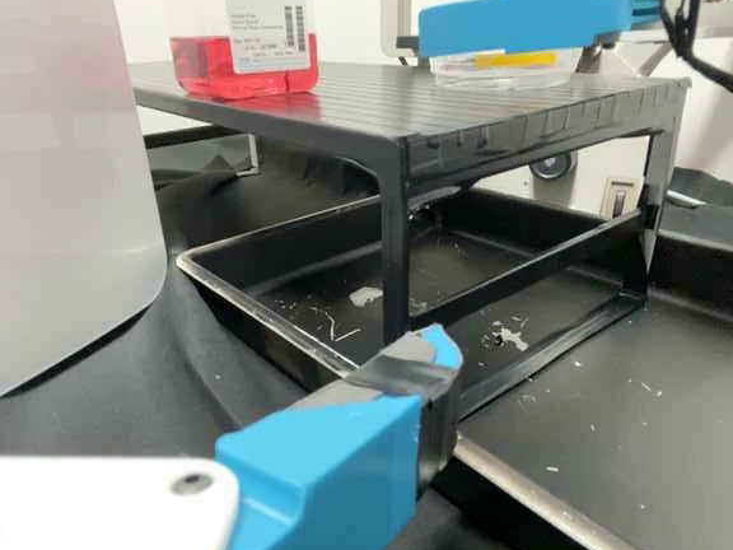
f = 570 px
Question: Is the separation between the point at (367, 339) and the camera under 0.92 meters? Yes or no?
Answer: Yes

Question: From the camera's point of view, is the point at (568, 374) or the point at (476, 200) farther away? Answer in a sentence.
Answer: When the point at (476, 200) and the point at (568, 374) are compared by camera distance, the farther is the point at (476, 200).

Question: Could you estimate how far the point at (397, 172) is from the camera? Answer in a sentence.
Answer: By my estimate, the point at (397, 172) is 0.216 meters from the camera.

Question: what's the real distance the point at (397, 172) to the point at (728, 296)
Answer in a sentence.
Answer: Measured in 3D, the distance from the point at (397, 172) to the point at (728, 296) is 0.294 meters.

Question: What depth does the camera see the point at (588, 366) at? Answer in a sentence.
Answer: By my estimate, the point at (588, 366) is 0.343 meters from the camera.

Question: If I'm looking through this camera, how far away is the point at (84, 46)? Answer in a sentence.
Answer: The z-distance from the camera to the point at (84, 46) is 0.331 meters.

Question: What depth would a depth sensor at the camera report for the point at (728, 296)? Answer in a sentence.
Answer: Relative to the camera, the point at (728, 296) sits at a depth of 0.389 meters.

